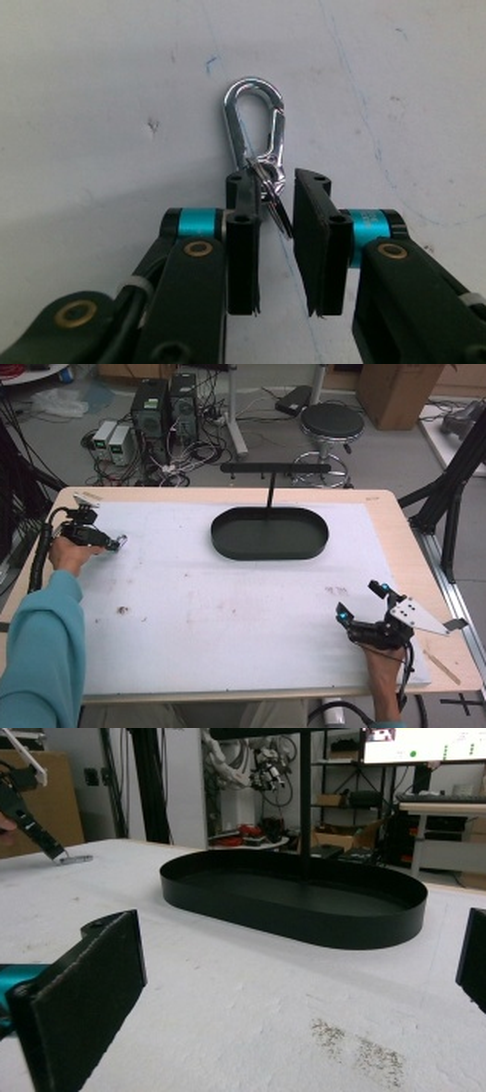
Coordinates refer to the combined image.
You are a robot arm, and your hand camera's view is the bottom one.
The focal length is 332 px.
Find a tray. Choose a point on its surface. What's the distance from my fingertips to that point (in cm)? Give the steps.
Where the fingertips would meet: at (291, 927), depth ≈ 11.2 cm
Tray: at (293, 920), depth ≈ 27.7 cm
Forward = object depth - fingertip depth = 27.7 - 11.2 = 16.5 cm
Right of the fingertips ≈ 1.5 cm
Down from the fingertips ≈ 0.4 cm
Distance = √(forward² + right² + down²) = √(16.5² + 1.5² + 0.4²) = 16.6 cm
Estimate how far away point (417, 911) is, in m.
0.27
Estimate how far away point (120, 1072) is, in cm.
16.1
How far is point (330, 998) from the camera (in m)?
0.21
